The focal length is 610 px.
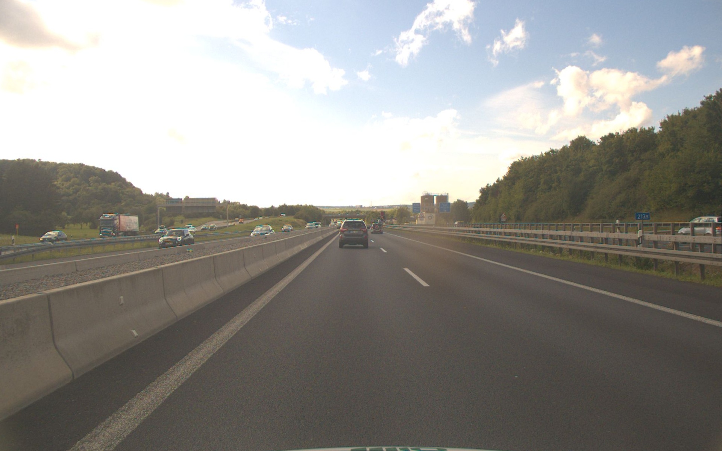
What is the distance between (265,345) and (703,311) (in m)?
7.94

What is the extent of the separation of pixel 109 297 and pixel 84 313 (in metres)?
0.74

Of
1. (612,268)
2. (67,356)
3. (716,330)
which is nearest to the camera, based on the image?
(67,356)

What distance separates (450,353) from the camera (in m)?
7.25

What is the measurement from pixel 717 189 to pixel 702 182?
1.42m

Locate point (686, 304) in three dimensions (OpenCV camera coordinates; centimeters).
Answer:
(609, 151, 1156)

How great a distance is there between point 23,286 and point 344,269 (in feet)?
39.3

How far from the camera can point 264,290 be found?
13.9 metres

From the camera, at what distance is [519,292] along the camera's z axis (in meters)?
13.6

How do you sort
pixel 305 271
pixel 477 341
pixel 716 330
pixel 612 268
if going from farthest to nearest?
pixel 612 268 > pixel 305 271 > pixel 716 330 > pixel 477 341

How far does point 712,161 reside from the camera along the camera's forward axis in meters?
50.3

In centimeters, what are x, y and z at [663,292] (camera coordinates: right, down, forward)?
(674, 152, 1378)

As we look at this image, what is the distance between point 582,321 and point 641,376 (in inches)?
137

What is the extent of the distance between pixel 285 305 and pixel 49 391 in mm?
6354

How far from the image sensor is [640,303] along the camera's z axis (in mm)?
11679

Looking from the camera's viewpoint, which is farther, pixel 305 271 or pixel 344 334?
pixel 305 271

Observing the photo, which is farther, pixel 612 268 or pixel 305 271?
pixel 612 268

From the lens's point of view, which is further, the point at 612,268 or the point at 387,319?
the point at 612,268

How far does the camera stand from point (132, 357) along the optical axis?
22.7 ft

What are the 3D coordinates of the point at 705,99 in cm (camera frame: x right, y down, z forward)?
(3169, -1098, 5688)

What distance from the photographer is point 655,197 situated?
2474 inches

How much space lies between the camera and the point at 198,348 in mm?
7390

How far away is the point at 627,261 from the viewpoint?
2275cm
